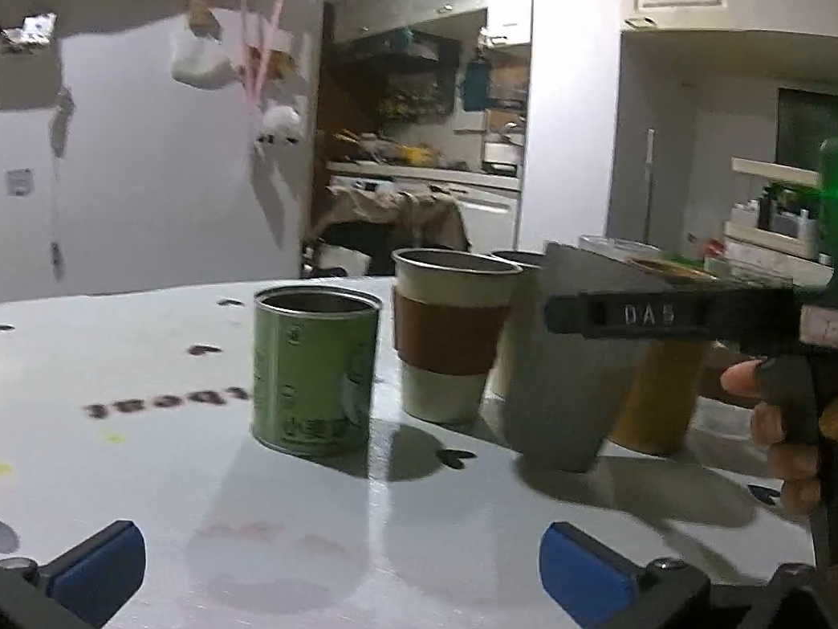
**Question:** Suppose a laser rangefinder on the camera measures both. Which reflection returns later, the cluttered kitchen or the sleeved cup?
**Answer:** The cluttered kitchen.

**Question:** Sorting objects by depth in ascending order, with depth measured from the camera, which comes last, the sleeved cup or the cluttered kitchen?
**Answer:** The cluttered kitchen.

